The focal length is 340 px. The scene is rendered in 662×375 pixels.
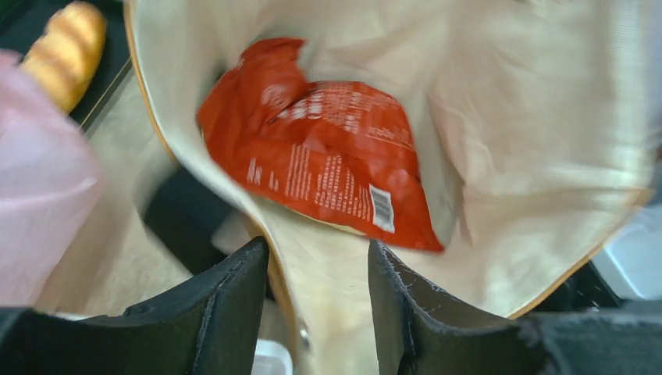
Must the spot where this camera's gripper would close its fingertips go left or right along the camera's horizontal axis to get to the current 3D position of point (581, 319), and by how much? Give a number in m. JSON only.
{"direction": "right", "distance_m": 0.033}

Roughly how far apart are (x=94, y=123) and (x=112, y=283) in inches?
7.52

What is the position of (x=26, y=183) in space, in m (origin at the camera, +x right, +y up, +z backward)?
(-0.210, 0.004, -0.224)

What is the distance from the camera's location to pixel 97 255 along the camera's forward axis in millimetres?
327

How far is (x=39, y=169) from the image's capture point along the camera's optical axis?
23.2cm

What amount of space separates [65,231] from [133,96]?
9.10 inches

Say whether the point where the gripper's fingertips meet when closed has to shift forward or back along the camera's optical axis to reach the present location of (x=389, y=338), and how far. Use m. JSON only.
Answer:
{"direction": "back", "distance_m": 0.059}

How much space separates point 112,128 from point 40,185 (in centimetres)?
18.1

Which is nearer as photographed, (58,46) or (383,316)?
(383,316)

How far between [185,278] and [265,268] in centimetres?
24.6

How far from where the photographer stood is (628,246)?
0.26m

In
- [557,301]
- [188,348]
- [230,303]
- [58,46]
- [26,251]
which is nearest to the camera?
[188,348]

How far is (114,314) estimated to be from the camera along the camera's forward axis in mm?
309

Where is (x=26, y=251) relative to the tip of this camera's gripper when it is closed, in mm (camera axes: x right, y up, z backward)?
(-199, -17, -73)

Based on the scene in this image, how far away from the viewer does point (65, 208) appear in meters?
0.24

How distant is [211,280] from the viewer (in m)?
0.09

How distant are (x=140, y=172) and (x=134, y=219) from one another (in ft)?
0.19

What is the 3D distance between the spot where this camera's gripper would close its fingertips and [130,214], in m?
0.29

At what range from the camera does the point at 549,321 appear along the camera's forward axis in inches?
1.31

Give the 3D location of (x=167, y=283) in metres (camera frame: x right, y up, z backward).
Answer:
(-0.168, -0.092, -0.331)

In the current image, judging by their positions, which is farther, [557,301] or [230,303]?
[557,301]

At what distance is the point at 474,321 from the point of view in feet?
0.21

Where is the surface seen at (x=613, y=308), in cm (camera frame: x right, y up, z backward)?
(22.4, -9.5, -26.7)

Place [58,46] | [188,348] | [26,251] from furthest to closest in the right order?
1. [58,46]
2. [26,251]
3. [188,348]

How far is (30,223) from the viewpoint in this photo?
0.22 m

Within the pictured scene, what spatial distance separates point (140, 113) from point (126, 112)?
16 millimetres

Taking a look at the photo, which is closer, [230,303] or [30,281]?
[230,303]
